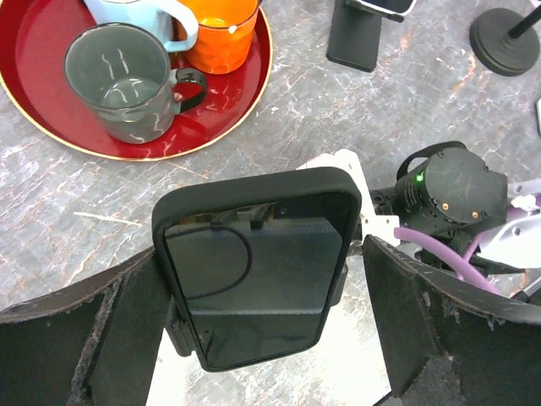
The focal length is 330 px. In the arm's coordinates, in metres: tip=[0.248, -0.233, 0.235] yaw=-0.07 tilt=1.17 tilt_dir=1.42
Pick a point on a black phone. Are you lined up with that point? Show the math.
Black phone: pixel (252, 249)
Going straight down, the gripper lands at: (238, 278)
Gap right in the picture ≈ -0.010 m (as if seen from straight overhead; perspective puts the point's pixel right of the landing spot)
Gap up in the picture ≈ -0.004 m
Picture right, in the arm's axes = (cos(yaw), sin(yaw)) = (cos(-0.07), sin(-0.07)) = (0.998, -0.070)
Picture up, in the arm's axes = (-sin(yaw), cos(yaw)) = (0.070, 0.998)
Move = gap right × picture right + gap up × picture up = -0.010 × (0.998, -0.070) + (-0.004) × (0.070, 0.998) = (-0.010, -0.003) m
Target = tip + move = (0.248, -0.233) + (-0.010, -0.003) = (0.238, -0.236) m
Length of the move = √((-0.010)² + (-0.003)²) = 0.010 m
Lined up (within 0.02 m)? 0.010 < 0.02, so yes
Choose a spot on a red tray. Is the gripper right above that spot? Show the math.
Red tray: pixel (38, 30)
Going straight down, the gripper lands at: (238, 278)
Gap right in the picture ≈ -0.240 m
Gap up in the picture ≈ 0.281 m
Picture right, in the arm's axes = (cos(yaw), sin(yaw)) = (cos(-0.07), sin(-0.07)) = (0.998, -0.070)
Picture up, in the arm's axes = (-sin(yaw), cos(yaw)) = (0.070, 0.998)
Move = gap right × picture right + gap up × picture up = -0.240 × (0.998, -0.070) + 0.281 × (0.070, 0.998) = (-0.220, 0.297) m
Target = tip + move = (0.248, -0.233) + (-0.220, 0.297) = (0.028, 0.064) m
Length of the move = √((-0.220)² + 0.297²) = 0.370 m
Lined up (within 0.02 m)? 0.370 ≥ 0.02, so no
